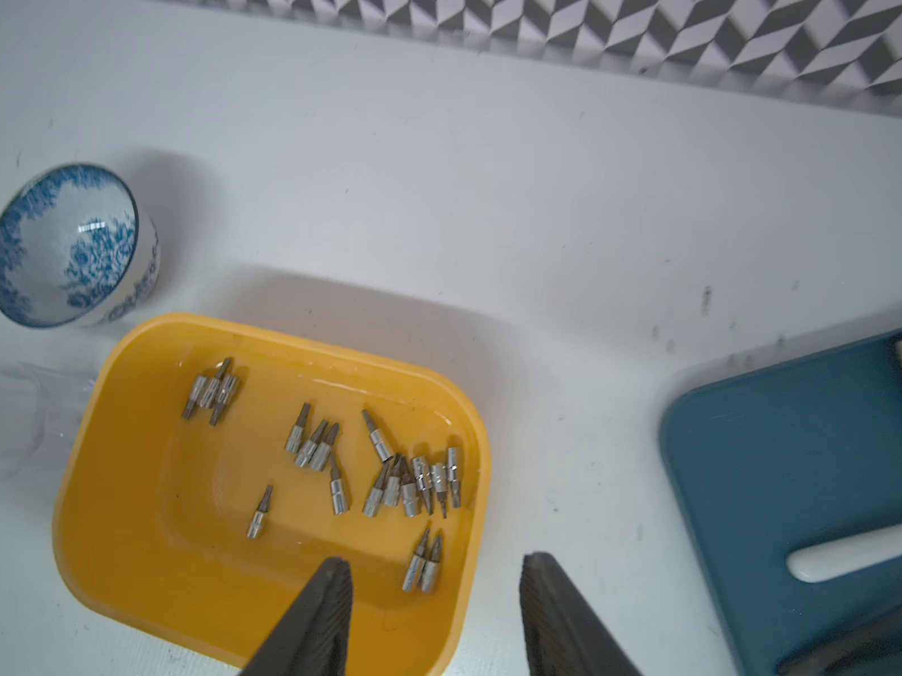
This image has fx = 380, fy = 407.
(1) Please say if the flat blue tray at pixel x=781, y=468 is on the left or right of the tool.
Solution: Right
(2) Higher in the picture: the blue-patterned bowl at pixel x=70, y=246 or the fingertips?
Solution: The blue-patterned bowl at pixel x=70, y=246
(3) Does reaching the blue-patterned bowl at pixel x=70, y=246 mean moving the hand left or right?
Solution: Left
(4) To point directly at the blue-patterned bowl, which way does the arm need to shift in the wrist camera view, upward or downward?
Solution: Up
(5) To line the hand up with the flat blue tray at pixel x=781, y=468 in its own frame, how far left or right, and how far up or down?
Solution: Right 0.239 m; down 0.085 m
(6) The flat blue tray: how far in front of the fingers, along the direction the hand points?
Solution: Around 0.125 m
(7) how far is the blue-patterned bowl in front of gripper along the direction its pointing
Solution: Around 0.244 m
